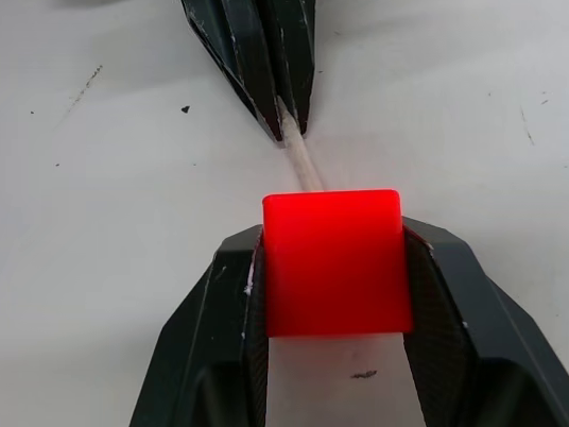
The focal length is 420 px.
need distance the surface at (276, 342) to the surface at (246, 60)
7.0 centimetres.
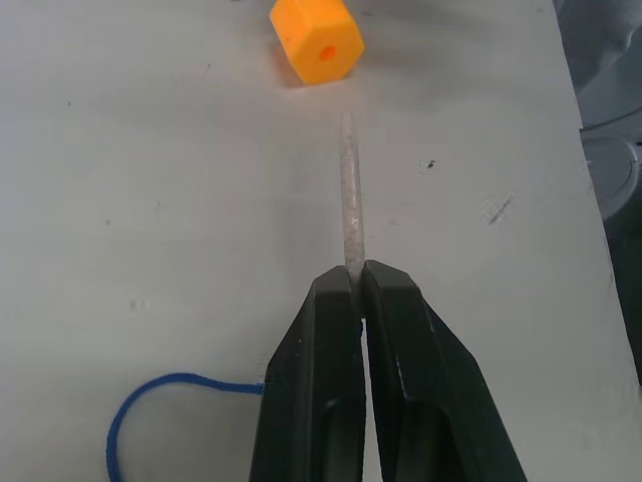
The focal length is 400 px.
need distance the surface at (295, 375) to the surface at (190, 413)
6.5 centimetres.
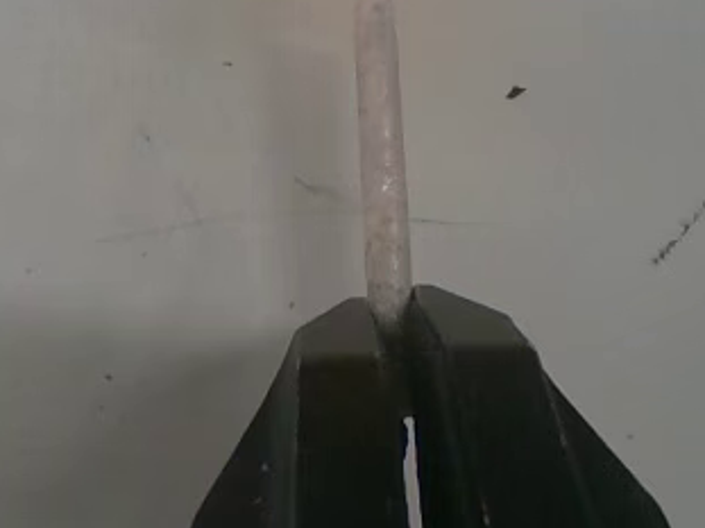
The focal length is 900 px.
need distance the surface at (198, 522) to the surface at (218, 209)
5.8 centimetres.
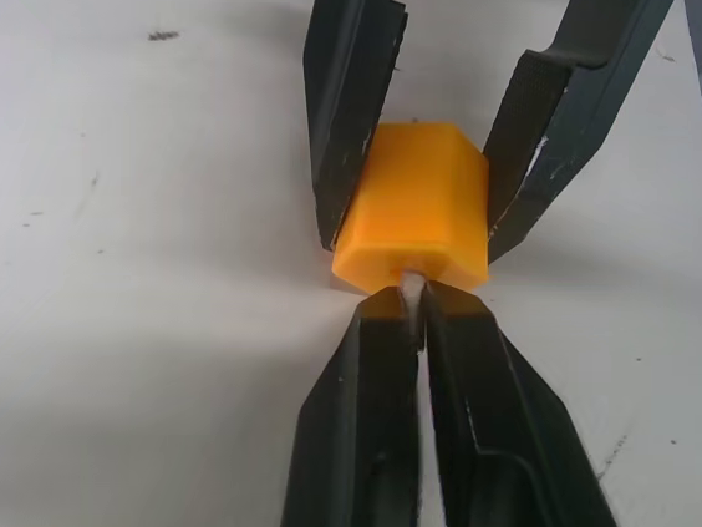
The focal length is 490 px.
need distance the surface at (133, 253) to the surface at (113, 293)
0.9 centimetres.
